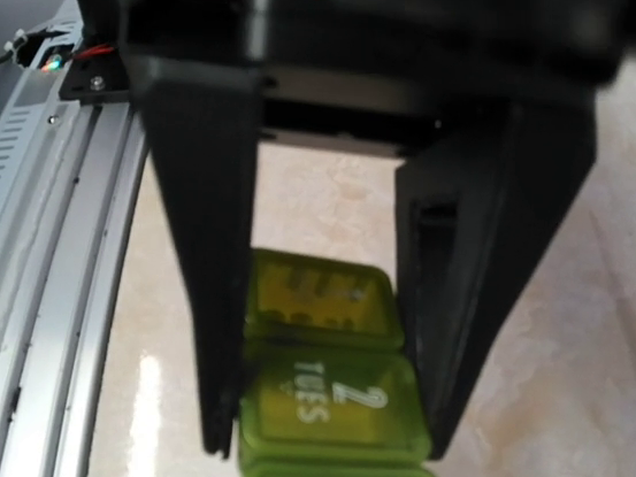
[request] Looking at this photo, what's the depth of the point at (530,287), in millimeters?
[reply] Somewhere near 326mm.
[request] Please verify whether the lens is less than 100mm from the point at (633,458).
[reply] No
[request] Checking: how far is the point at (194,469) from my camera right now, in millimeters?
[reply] It's roughly 259mm from the lens.
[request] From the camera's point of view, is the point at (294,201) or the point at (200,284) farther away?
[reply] The point at (294,201).
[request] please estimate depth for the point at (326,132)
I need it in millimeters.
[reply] About 142mm from the camera.
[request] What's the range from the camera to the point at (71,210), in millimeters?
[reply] About 366mm from the camera.
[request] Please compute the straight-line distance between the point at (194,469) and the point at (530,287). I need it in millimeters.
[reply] Around 207mm.
